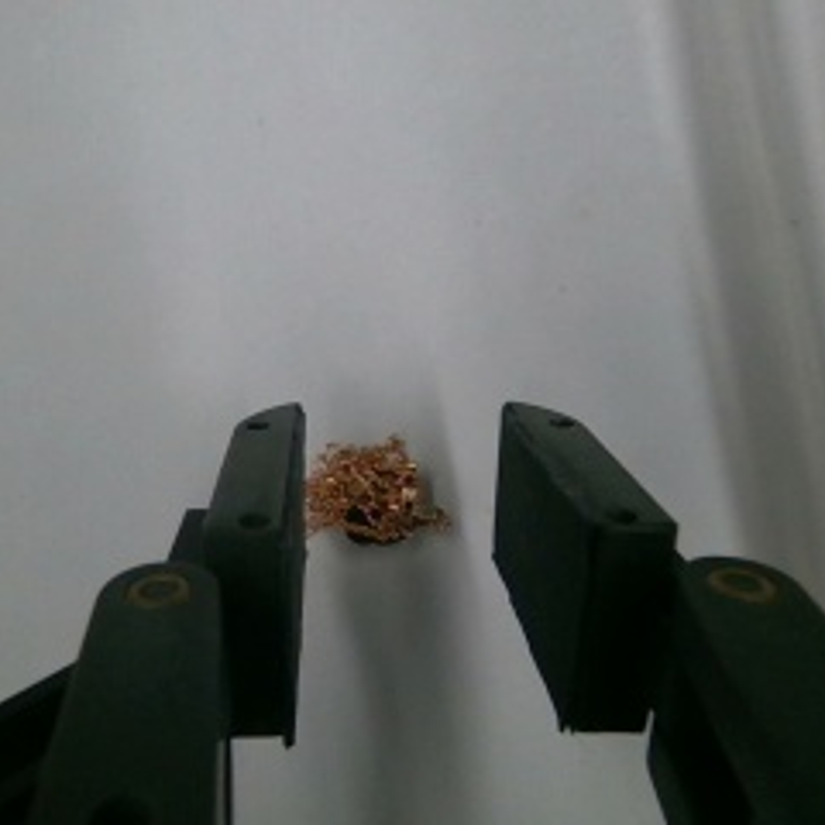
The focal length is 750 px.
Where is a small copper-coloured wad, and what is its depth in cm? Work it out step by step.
Location: (369, 500)
Edges: (378, 445), (378, 541)
Apparent size = 541 - 445 = 96 px
Physical size ≈ 1.6 cm
Depth = focal length · physical size / apparent size = 750 · 1.6 / 96 = 12.5 cm
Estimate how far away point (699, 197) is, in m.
0.124
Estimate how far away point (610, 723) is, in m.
0.073
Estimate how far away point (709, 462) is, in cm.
12.3
